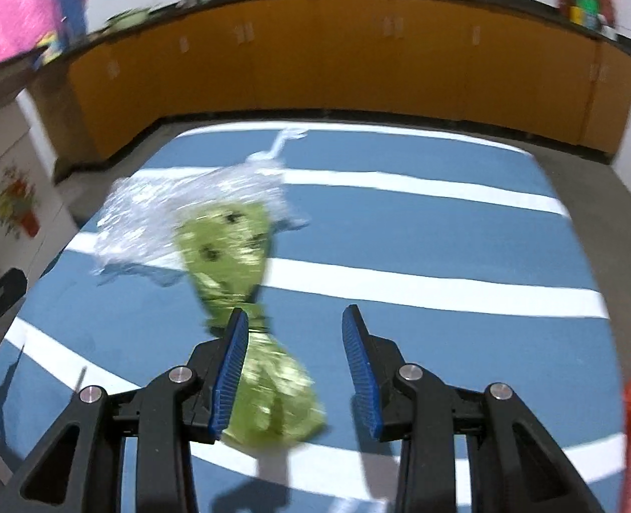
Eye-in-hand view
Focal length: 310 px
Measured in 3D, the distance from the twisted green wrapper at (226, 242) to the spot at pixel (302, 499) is 17.9 cm.
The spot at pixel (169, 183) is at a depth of 29.8 cm.
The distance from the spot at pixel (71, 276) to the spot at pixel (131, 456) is 19.9 cm.
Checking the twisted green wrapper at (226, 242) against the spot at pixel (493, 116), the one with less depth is the twisted green wrapper at (226, 242).
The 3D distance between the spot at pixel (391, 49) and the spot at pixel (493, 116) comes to 64.8 cm.
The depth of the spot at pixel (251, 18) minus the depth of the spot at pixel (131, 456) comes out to 106.6 cm.
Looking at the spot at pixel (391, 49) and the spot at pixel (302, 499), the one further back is the spot at pixel (391, 49).
